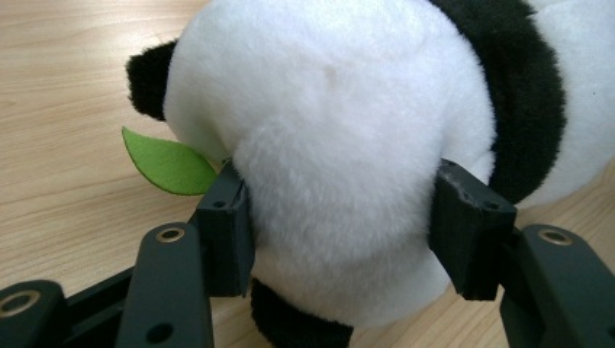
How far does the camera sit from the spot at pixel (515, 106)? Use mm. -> 113
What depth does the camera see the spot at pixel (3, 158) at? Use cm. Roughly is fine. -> 15
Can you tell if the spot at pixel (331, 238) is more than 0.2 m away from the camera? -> no
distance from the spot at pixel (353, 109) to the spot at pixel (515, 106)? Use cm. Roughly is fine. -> 7
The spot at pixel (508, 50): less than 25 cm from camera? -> yes
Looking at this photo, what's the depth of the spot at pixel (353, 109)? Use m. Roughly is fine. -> 0.09
